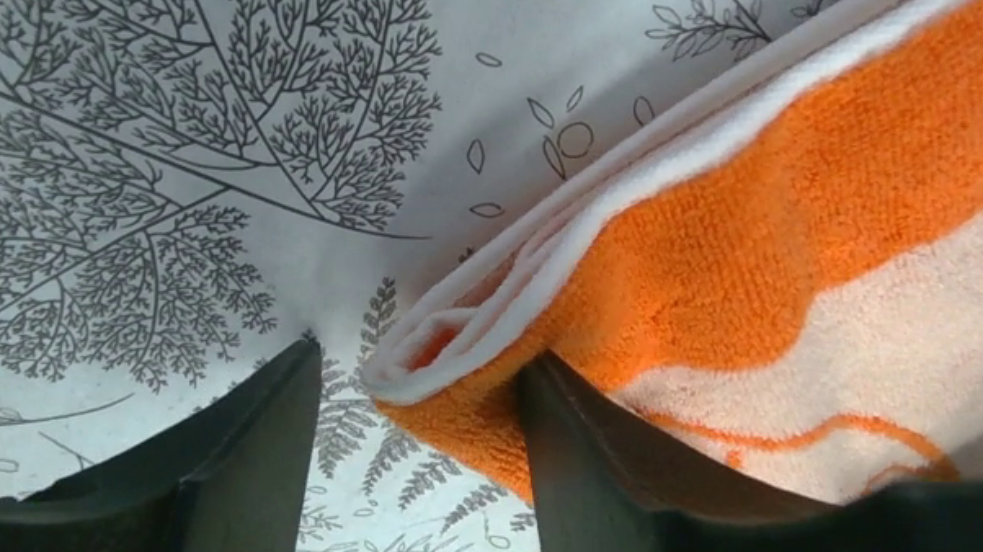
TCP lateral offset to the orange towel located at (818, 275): right 8 cm
